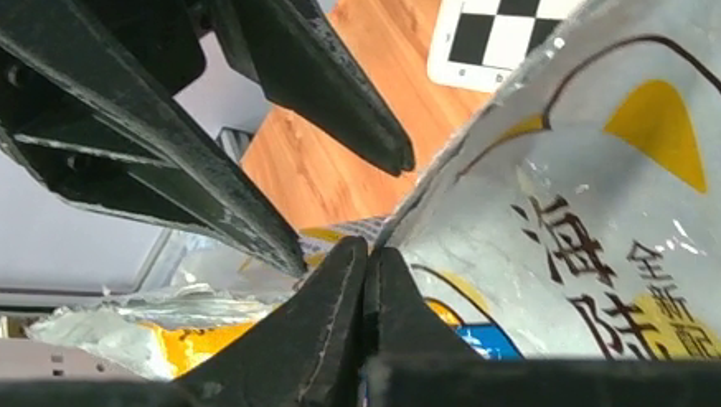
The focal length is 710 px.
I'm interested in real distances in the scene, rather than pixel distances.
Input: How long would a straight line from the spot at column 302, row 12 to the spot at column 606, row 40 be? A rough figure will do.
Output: It comes to 77 mm.
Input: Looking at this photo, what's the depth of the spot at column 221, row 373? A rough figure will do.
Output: About 81 mm from the camera.
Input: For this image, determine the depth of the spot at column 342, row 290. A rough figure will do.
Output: Roughly 112 mm from the viewpoint.
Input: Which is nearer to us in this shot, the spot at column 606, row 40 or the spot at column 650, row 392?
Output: the spot at column 650, row 392
